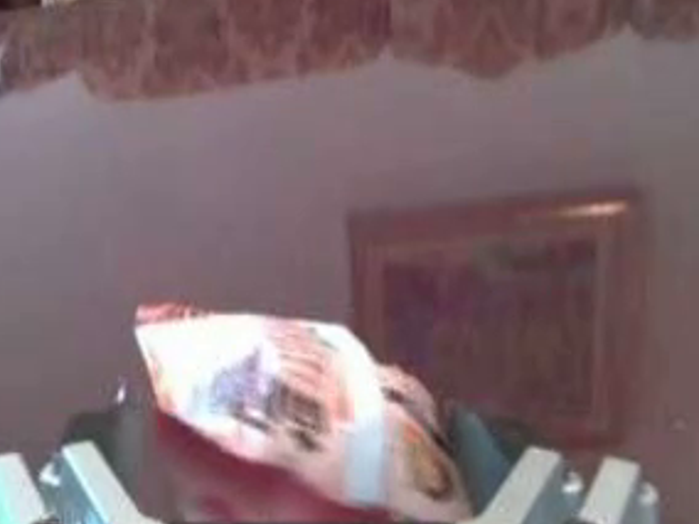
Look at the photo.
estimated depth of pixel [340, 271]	0.360 meters
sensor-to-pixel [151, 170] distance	0.455 meters
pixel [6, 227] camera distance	0.414 meters
